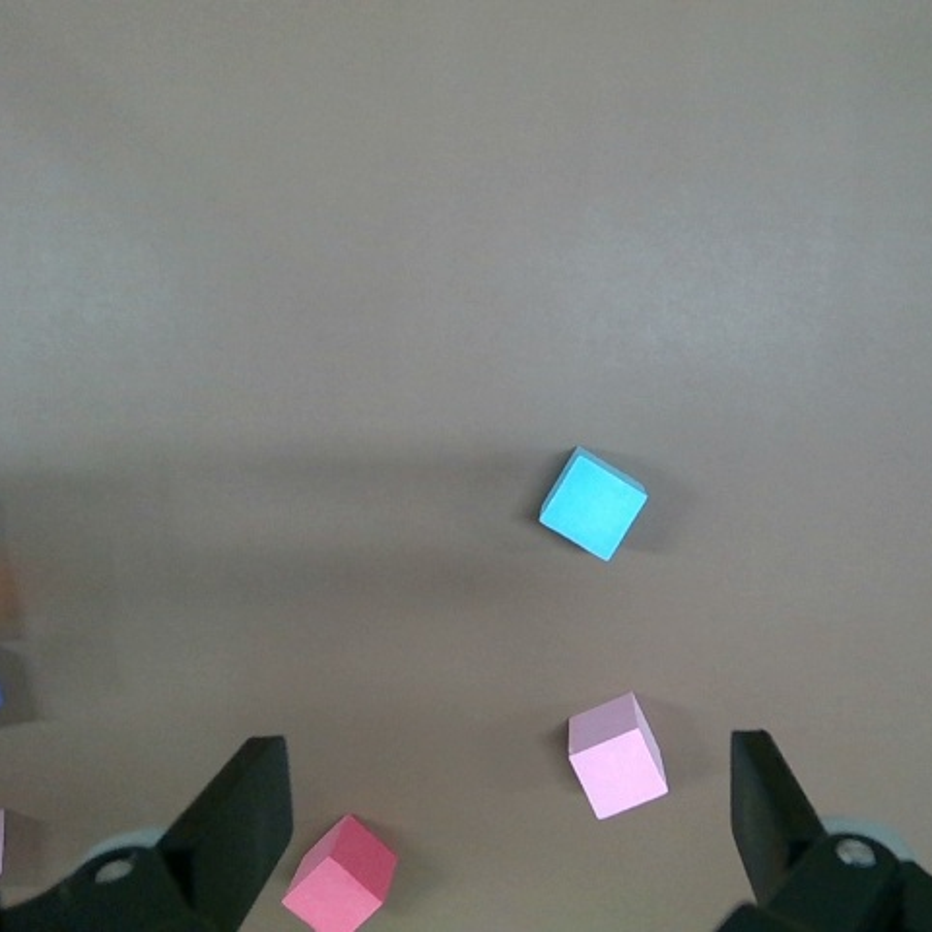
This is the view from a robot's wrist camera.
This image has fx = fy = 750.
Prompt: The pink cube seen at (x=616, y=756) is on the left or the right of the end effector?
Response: I'd say right.

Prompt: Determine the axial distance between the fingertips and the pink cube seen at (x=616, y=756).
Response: 39.3 cm ahead.

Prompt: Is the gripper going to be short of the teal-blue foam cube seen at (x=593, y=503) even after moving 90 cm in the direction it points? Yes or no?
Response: No.

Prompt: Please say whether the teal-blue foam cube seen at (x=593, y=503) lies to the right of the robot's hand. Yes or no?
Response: Yes.

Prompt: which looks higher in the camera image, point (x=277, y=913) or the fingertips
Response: The fingertips are higher in the camera image.

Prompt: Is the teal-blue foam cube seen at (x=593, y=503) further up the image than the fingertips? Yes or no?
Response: Yes.

